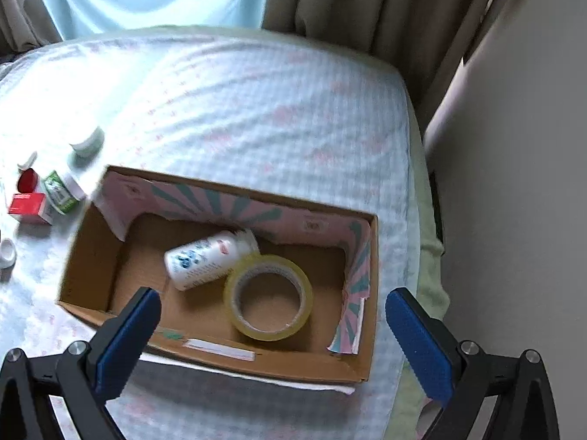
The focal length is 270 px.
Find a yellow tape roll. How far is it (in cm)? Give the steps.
Position in the image: (253, 265)
Endpoints: (224, 298), (313, 298)
Apparent size = 313 − 224 = 89 px
Real size ≈ 9.5 cm
Depth = focal length × real size / apparent size = 270 × 9.5 / 89 = 28.8 cm
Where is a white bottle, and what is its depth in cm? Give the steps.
Position in the image: (195, 263)
Endpoints: (168, 273), (256, 242)
Apparent size = √((256 − 168)² + (273 − 242)²) = 93 px
Real size ≈ 10.6 cm
Depth = focal length × real size / apparent size = 270 × 10.6 / 93 = 30.8 cm
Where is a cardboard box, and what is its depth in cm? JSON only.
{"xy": [106, 267], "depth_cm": 28.2}
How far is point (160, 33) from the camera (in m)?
0.56
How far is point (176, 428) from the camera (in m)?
0.23
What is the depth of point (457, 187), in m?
0.52
